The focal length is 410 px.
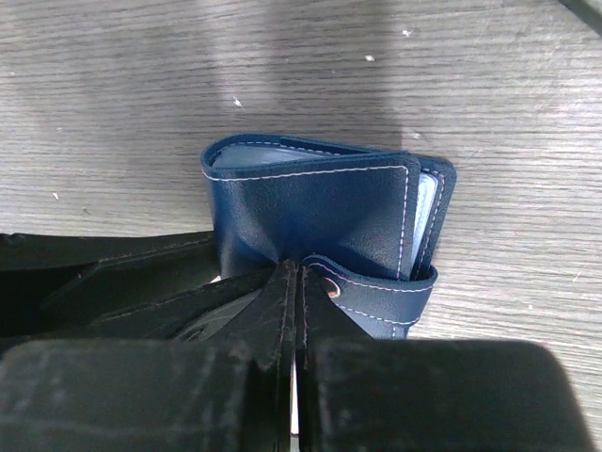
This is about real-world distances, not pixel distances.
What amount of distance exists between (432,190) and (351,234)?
0.091ft

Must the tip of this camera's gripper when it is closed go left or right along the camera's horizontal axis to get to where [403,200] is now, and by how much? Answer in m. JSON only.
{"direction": "right", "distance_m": 0.031}

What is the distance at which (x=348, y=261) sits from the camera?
13.4 centimetres

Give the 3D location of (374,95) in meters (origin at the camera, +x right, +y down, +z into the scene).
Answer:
(0.020, -0.036, 0.111)

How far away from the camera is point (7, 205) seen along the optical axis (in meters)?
0.172

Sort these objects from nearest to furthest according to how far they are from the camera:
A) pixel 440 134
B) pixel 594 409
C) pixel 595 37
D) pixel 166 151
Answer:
pixel 595 37 < pixel 440 134 < pixel 166 151 < pixel 594 409

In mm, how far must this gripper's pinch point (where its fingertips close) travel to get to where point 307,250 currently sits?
18

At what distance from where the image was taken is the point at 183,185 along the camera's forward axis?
145 mm

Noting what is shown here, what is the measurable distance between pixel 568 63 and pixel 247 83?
0.082 m

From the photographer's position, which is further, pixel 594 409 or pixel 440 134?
pixel 594 409

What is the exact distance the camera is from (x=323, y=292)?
4.47 inches

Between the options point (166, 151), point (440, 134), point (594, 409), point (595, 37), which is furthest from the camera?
point (594, 409)

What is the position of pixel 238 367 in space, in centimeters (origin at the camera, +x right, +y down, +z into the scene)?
(-0.6, 1.2, 3.6)

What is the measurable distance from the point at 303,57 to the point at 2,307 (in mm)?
99

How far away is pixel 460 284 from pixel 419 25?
8.9 centimetres

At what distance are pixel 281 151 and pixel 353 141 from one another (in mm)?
22

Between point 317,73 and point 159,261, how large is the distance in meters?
0.075

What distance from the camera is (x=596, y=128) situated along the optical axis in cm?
10.3

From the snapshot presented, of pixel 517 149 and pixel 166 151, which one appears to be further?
pixel 166 151

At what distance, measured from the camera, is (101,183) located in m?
0.153

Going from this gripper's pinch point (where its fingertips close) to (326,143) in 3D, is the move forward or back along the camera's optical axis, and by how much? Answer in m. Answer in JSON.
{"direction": "back", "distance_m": 0.028}

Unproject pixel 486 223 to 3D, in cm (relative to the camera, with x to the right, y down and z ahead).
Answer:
(5.9, -0.1, 12.8)

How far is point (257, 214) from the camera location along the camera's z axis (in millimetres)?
129

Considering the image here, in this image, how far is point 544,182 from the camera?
0.115 m

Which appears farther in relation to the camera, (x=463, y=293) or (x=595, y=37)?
(x=463, y=293)

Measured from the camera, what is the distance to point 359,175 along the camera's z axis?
116 mm

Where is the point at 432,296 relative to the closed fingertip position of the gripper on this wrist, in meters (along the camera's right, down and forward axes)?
(0.051, 0.009, 0.003)
